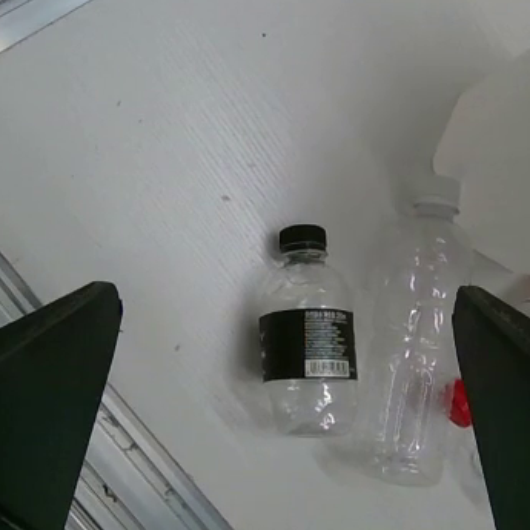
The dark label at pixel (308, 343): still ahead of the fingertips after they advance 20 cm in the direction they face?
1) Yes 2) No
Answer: 2
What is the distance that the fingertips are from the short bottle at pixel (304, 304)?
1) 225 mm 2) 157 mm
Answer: 1
